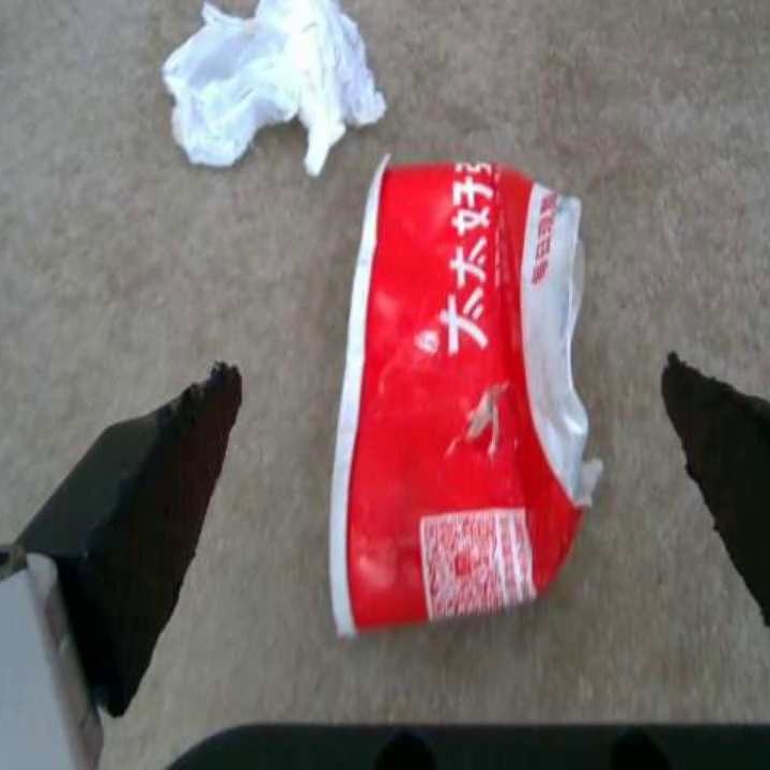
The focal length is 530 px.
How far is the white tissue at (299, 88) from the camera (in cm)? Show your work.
True size: about 10.8 cm
Endpoints: (166, 88), (379, 88)
Apparent size = 379 - 166 = 213 px
Depth = focal length * true size / apparent size = 530 * 10.8 / 213 = 26.9 cm
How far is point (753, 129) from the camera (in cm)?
30.3
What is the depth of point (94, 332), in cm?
22.9
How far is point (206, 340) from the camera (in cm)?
23.1
